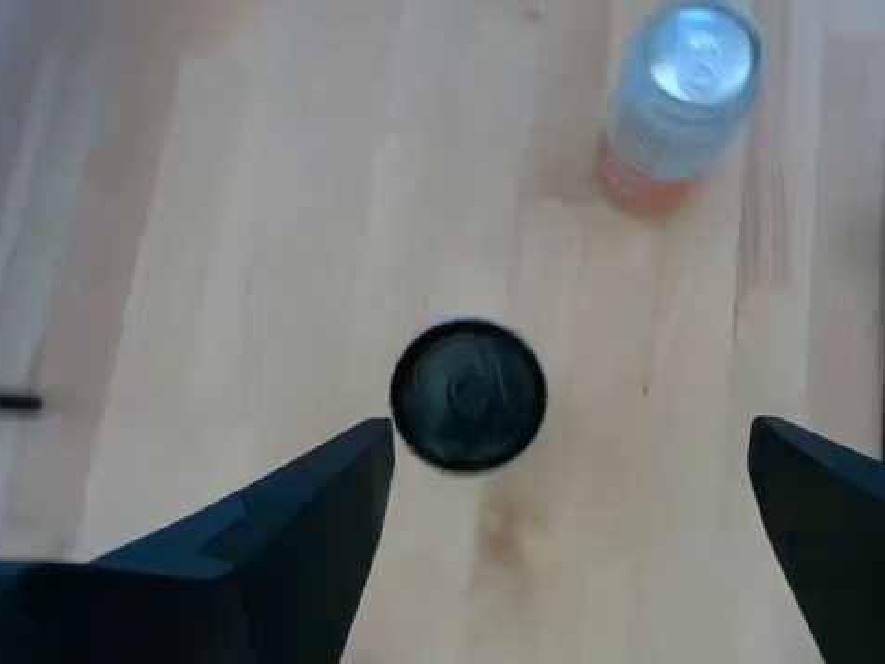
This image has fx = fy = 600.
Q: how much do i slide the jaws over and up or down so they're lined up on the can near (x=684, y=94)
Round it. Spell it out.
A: Right three inches / up three inches.
